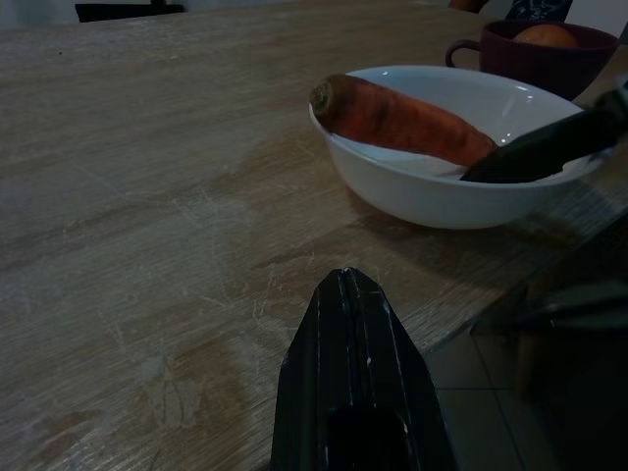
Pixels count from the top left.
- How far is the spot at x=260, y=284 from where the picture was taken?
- 184 millimetres
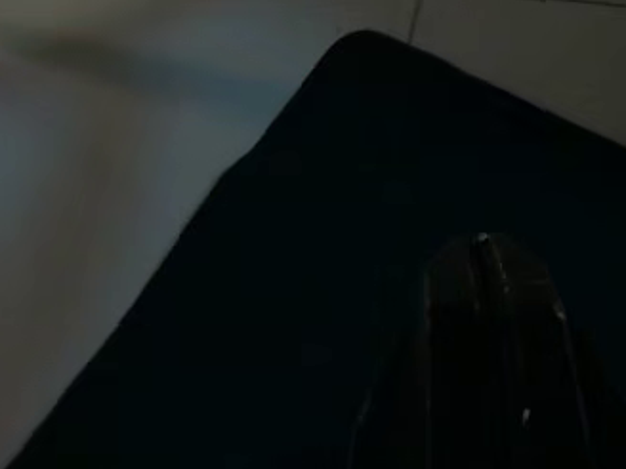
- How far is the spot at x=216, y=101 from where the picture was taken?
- 867 millimetres
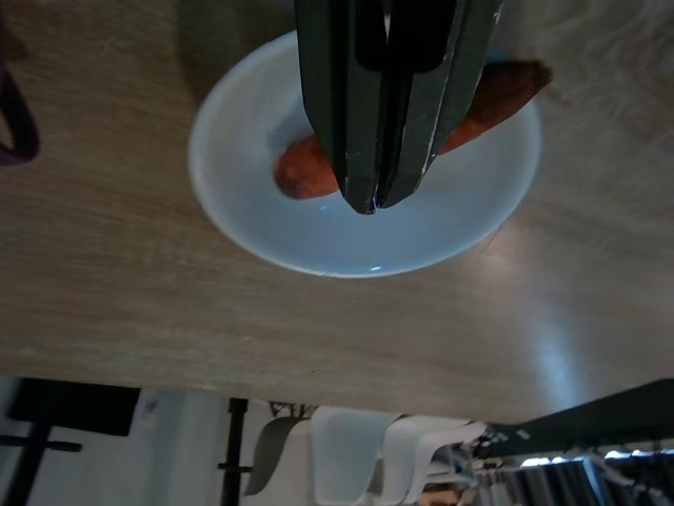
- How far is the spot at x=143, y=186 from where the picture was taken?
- 257 millimetres
